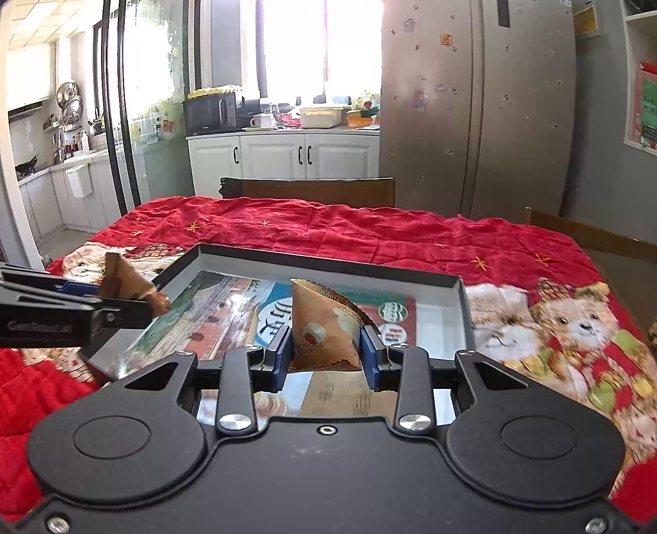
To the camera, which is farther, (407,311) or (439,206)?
(439,206)

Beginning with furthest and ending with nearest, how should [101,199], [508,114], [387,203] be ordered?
[101,199] → [508,114] → [387,203]

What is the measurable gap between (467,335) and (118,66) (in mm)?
2069

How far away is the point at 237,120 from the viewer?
1.788 m

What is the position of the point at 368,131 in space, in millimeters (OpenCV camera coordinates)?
(229, -705, 1583)

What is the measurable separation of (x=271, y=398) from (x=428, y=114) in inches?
49.59

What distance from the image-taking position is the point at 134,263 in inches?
16.09

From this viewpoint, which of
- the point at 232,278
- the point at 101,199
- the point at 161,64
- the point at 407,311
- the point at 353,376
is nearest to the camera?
the point at 353,376

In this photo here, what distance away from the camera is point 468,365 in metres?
0.078

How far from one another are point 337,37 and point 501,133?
138.7 cm

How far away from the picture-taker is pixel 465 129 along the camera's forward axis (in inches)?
44.19

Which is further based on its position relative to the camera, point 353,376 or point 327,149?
point 327,149

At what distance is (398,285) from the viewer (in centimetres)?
31.8

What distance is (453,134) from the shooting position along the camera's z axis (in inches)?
45.15

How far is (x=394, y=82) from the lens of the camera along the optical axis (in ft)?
3.651

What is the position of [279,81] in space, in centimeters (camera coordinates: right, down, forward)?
(-35.6, -133.4, 201.4)

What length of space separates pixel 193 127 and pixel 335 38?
1.195m

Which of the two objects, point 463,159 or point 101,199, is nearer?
point 463,159

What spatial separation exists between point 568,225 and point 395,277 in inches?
21.86

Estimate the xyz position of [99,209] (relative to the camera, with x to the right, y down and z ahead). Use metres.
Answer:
(-2.107, -0.456, 2.229)

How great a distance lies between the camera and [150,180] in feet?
6.074

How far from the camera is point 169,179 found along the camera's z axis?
78.83 inches

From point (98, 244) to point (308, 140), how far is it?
4.729 feet
